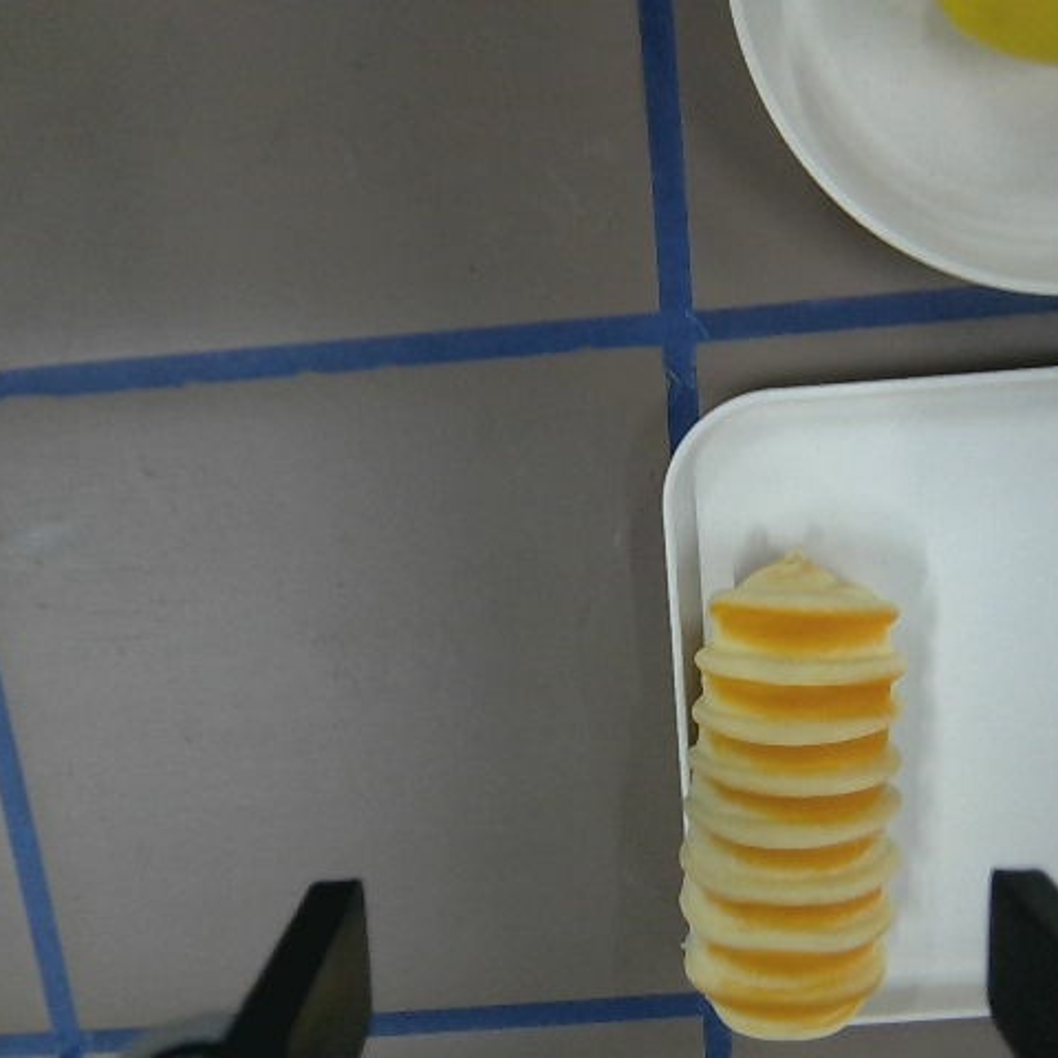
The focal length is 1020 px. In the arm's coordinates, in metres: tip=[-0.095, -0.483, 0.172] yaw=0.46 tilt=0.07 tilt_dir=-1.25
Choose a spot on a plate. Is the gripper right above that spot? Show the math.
Plate: pixel (1019, 175)
Going straight down, the gripper lands at: (640, 619)
Gap right in the image ~ 0.110 m
Gap up in the image ~ 0.133 m
Image right, in the arm's axes = (cos(yaw), sin(yaw)) = (cos(0.46), sin(0.46)) = (0.896, 0.444)
Image up, in the arm's axes = (-sin(yaw), cos(yaw)) = (-0.444, 0.896)
Move = gap right * image right + gap up * image up = 0.110 * (0.896, 0.444) + 0.133 * (-0.444, 0.896) = (0.040, 0.168) m
New position = tip + move = (-0.095, -0.483) + (0.040, 0.168) = (-0.055, -0.315) m
Distance to move = sqrt(0.040**2 + 0.168**2) = 0.173 m
Lined up (within 0.02 m)? 0.173 >= 0.02, so no
